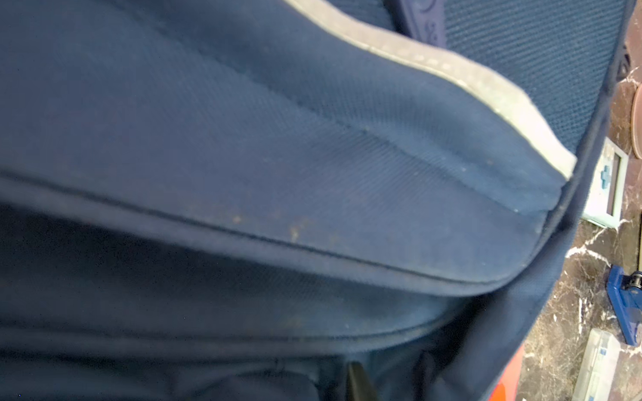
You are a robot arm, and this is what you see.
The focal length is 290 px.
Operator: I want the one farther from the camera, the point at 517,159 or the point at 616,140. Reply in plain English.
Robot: Between the point at 616,140 and the point at 517,159, the one that lies farther from the camera is the point at 616,140.
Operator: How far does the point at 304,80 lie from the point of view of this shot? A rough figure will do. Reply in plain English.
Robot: The point at 304,80 sits 6cm from the camera.
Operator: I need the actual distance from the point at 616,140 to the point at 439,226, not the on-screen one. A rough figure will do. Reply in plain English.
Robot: The distance from the point at 616,140 to the point at 439,226 is 42cm.
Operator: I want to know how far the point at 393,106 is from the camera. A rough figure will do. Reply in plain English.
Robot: The picture puts the point at 393,106 at a depth of 7cm.
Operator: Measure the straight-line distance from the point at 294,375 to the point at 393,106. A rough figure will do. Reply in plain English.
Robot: The Euclidean distance from the point at 294,375 to the point at 393,106 measures 8cm.
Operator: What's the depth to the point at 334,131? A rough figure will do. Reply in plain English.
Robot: The picture puts the point at 334,131 at a depth of 7cm.
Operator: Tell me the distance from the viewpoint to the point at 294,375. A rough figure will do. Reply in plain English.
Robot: Seen from the camera, the point at 294,375 lies at a depth of 8cm.
